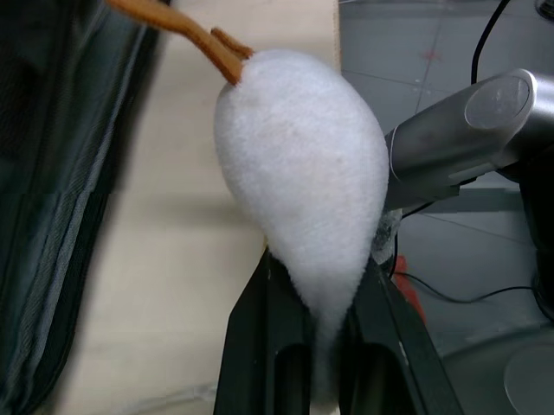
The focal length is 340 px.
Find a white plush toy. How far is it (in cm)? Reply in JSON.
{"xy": [300, 146], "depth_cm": 6.3}
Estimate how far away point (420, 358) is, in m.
0.059
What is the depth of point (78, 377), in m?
0.113
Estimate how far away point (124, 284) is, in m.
0.125
